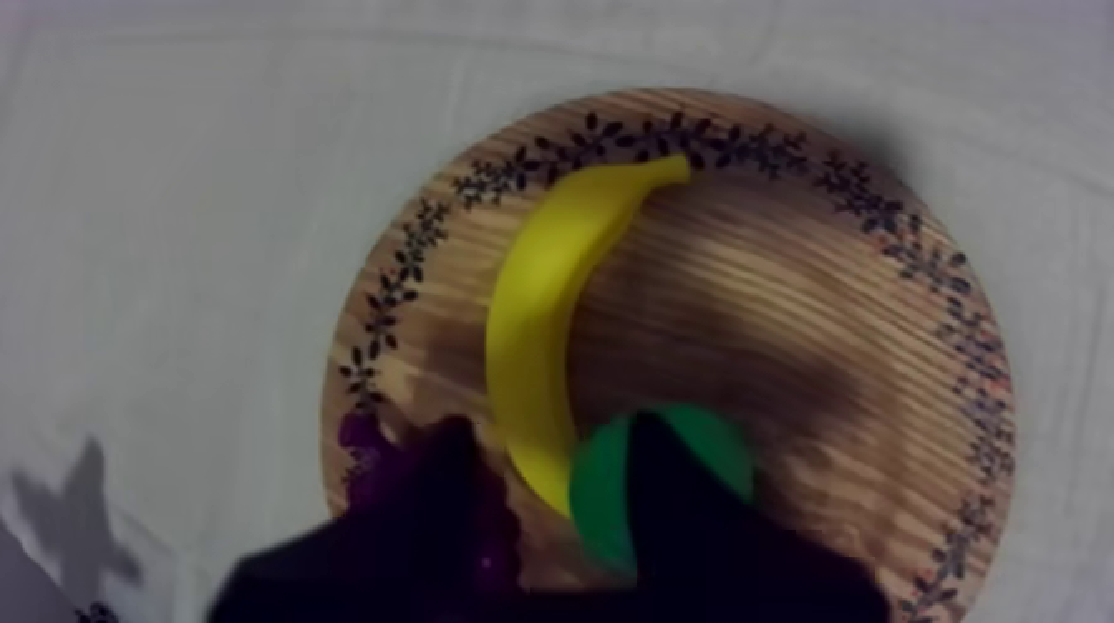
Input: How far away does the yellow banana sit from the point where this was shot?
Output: approx. 23.7 cm
